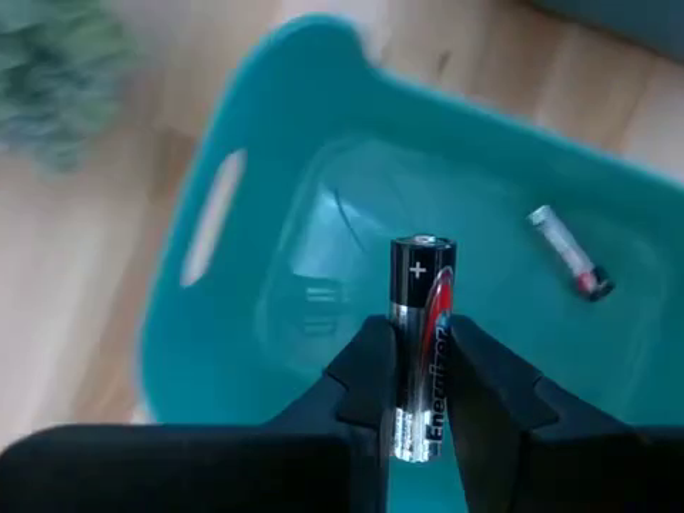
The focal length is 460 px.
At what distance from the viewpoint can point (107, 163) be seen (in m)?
0.217

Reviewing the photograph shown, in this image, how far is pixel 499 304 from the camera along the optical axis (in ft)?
0.663

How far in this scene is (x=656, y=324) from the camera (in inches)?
7.65

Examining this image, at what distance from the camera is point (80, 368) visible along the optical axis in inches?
8.65

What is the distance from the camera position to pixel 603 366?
0.198 m

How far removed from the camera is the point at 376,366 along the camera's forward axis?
0.078 metres

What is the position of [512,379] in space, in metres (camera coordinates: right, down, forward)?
(0.027, 0.020, 0.071)

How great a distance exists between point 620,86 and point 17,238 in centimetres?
28.1

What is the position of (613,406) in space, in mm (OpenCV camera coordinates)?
(123, 68, 198)

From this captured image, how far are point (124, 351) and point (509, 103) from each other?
0.207m

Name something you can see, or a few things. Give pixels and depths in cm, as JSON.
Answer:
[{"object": "silver-and-black battery", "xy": [419, 342], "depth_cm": 9.6}]

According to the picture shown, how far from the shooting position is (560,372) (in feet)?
0.657

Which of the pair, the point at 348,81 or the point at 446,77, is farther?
the point at 446,77

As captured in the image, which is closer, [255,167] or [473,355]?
[473,355]

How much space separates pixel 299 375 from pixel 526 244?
0.385 feet

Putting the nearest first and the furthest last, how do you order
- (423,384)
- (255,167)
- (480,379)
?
(480,379) → (423,384) → (255,167)

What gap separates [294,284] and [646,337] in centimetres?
16.0

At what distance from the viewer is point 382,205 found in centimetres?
20.6
